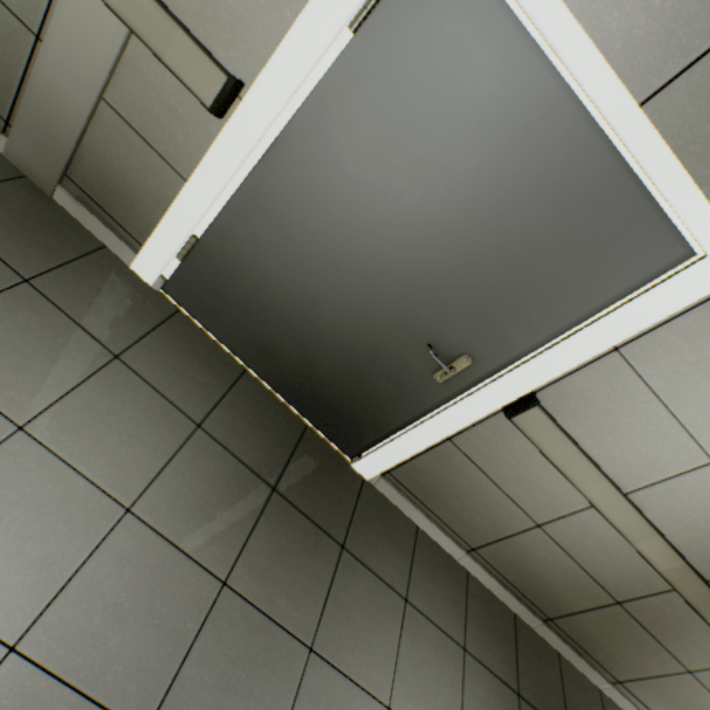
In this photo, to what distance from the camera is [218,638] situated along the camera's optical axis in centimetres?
179

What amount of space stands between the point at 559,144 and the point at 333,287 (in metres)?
1.14

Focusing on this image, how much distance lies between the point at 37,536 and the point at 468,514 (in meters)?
2.19

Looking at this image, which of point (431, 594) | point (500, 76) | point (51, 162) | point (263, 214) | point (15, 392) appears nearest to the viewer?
point (500, 76)

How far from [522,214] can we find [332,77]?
0.93 meters

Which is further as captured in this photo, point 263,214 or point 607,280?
point 263,214

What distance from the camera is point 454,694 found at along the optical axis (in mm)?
2433

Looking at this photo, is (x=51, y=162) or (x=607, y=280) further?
(x=51, y=162)

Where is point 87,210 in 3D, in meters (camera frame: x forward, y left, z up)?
(2.28, 1.40, 0.76)

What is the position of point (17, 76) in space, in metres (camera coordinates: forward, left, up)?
(2.00, 1.57, 1.30)

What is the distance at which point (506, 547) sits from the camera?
2.85 meters

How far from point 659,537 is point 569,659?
1.49 metres

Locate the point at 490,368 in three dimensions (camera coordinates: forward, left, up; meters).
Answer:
(2.16, -0.67, -0.06)

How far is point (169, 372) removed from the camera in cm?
224

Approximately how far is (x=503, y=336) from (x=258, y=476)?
1405 millimetres

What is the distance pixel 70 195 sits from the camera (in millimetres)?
2261

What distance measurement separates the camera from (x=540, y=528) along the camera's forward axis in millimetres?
2686

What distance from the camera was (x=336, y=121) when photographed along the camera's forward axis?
173 centimetres

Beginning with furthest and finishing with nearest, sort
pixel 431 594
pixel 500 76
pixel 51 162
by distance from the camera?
pixel 431 594, pixel 51 162, pixel 500 76

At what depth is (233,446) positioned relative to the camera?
7.48ft

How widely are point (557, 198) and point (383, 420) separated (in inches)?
57.1

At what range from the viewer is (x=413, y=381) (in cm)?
233

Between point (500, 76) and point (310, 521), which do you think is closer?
point (500, 76)
